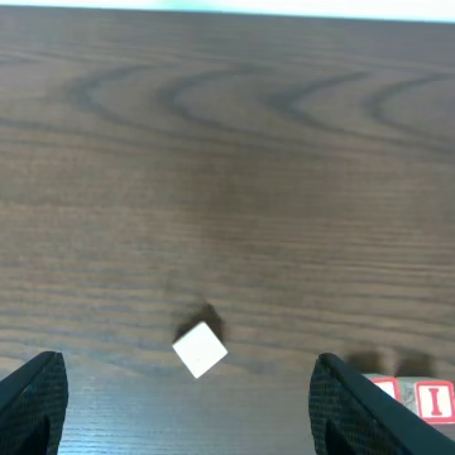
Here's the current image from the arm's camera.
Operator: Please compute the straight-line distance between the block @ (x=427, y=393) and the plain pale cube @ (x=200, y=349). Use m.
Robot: Approx. 0.177 m.
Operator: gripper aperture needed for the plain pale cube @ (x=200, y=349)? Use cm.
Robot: Approx. 3.0 cm.
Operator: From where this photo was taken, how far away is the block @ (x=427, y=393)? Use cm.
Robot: Approx. 30.9 cm.
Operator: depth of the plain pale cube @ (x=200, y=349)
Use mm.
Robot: Approx. 308 mm.
